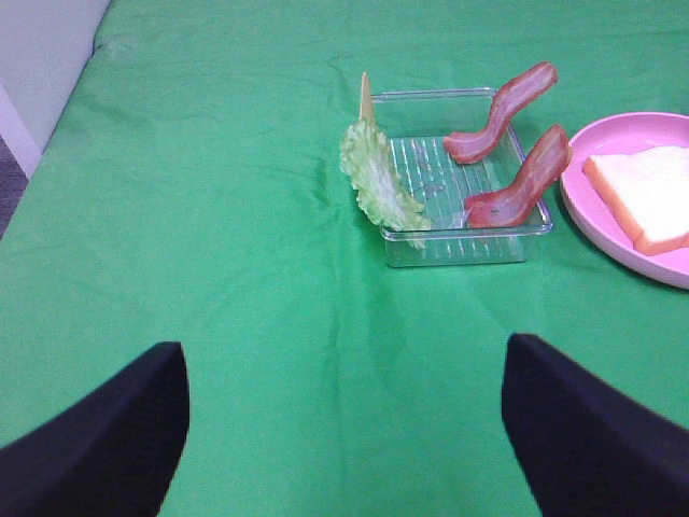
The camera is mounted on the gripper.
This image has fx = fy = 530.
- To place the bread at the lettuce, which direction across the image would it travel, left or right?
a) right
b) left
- b)
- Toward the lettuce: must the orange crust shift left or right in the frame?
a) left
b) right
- a)
